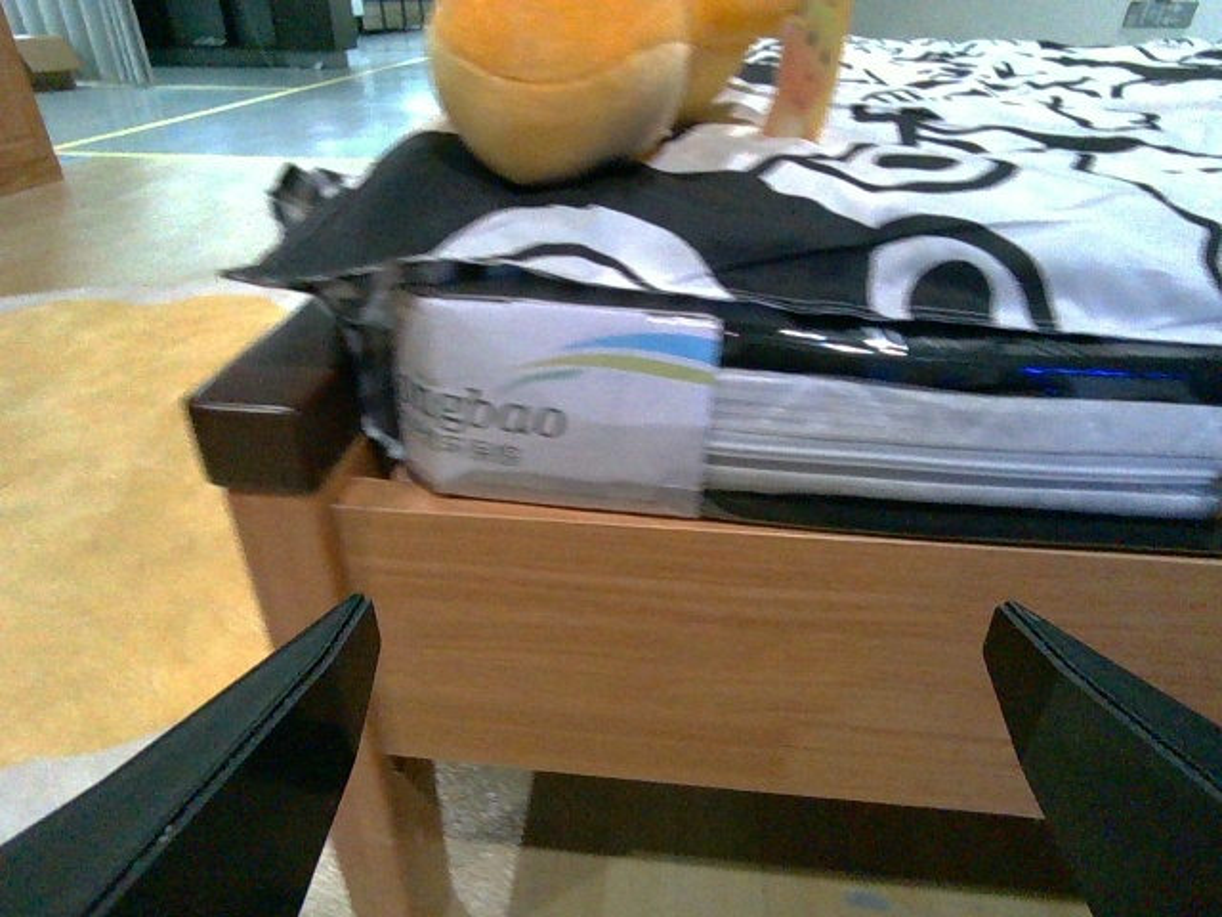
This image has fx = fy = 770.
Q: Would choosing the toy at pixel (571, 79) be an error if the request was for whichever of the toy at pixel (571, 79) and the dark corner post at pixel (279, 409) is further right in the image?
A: no
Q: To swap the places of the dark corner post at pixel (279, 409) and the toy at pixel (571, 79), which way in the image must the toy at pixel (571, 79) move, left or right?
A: left
